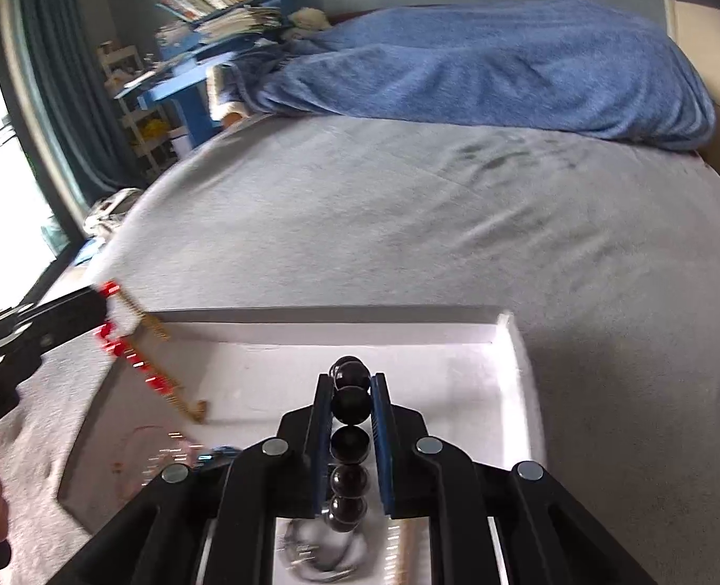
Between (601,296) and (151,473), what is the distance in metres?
0.376

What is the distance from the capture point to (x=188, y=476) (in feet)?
0.197

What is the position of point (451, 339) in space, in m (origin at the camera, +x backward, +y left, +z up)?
(-0.203, -0.060, -0.030)

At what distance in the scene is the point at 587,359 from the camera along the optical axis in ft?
0.604

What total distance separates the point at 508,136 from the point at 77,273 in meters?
1.888

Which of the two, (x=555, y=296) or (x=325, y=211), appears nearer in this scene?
(x=555, y=296)

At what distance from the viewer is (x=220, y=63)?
710 mm

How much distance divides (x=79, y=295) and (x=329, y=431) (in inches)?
5.20

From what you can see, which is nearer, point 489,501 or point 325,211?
point 489,501

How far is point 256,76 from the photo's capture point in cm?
74.6

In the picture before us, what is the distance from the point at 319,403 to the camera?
97 millimetres

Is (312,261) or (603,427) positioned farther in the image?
(312,261)

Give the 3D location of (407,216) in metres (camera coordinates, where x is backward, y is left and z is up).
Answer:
(-0.342, -0.051, 0.082)

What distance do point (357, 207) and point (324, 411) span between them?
0.307 m

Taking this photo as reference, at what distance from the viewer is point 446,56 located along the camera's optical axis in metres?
0.595

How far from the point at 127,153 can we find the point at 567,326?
7.150ft

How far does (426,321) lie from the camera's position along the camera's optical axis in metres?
0.198

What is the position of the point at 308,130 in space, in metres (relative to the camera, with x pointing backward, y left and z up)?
(-0.673, 0.116, 0.372)

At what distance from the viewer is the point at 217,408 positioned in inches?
7.96

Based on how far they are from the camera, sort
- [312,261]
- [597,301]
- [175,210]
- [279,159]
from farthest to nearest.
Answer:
[279,159]
[175,210]
[312,261]
[597,301]

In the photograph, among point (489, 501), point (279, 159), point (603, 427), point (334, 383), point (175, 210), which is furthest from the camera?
point (279, 159)

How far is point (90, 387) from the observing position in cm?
23.0

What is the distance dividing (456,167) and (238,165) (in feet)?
1.338
